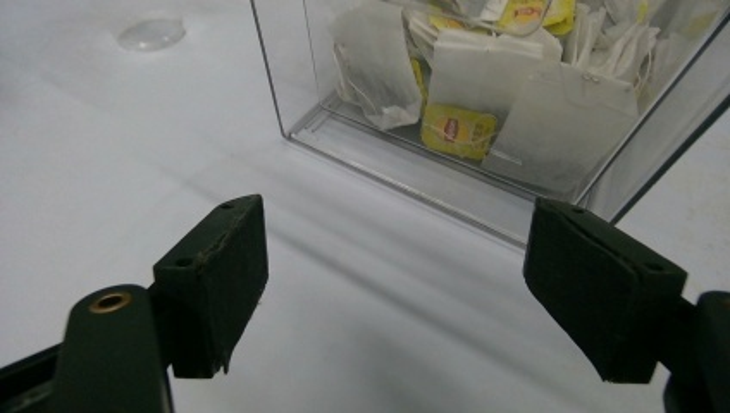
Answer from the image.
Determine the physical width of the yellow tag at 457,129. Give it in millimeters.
31 mm
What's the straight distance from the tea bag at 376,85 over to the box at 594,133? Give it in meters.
0.095 m
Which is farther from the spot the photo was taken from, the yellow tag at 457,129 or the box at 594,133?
the yellow tag
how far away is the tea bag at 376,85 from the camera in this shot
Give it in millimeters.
179 mm
